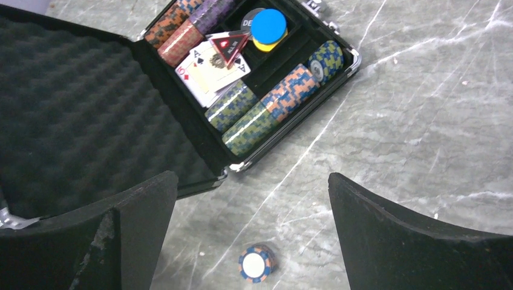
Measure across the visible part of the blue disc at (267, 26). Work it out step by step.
Physical size ≈ 4.9 cm
Opposite edges: (251, 26), (285, 26)
Size in pixels = 285 - 251 = 34 px
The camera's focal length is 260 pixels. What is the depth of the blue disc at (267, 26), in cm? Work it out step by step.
Distance = focal length × physical size / size in pixels = 260 × 4.9 / 34 = 37.5 cm
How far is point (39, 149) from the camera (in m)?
0.224
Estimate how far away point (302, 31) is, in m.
0.351
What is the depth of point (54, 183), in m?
0.208
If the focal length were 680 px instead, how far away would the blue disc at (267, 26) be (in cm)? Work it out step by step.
Distance = focal length × physical size / size in pixels = 680 × 4.9 / 34 = 98.0 cm
